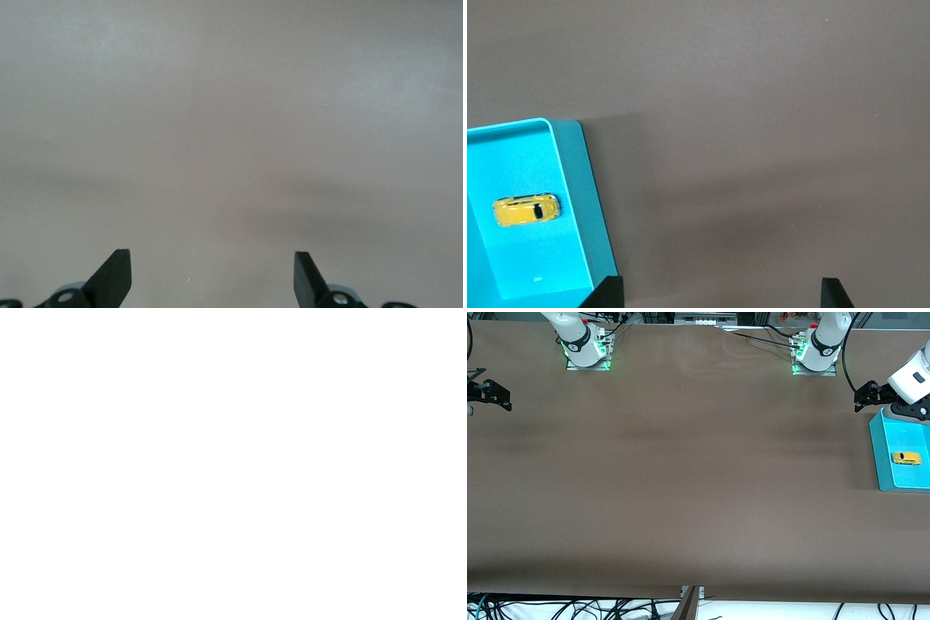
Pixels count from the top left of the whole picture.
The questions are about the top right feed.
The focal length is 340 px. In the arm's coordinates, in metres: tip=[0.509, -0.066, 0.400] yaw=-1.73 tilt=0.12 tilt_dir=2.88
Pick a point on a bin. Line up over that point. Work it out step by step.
Bin: at (588, 206)
Spot straight below the gripper: (741, 145)
Gap right in the image ≈ -0.249 m
Gap up in the image ≈ -0.087 m
Image right, in the arm's axes = (cos(yaw), sin(yaw)) = (cos(-1.73), sin(-1.73)) = (-0.159, -0.987)
Image up, in the arm's axes = (-sin(yaw), cos(yaw)) = (0.987, -0.159)
Move = gap right × image right + gap up × image up = -0.249 × (-0.159, -0.987) + (-0.087) × (0.987, -0.159) = (-0.046, 0.260) m
New position = tip + move = (0.509, -0.066) + (-0.046, 0.260) = (0.463, 0.194) m
Distance to move = √((-0.046)² + 0.260²) = 0.264 m
Lined up before the move (within 0.02 m)? 0.264 ≥ 0.02, so no
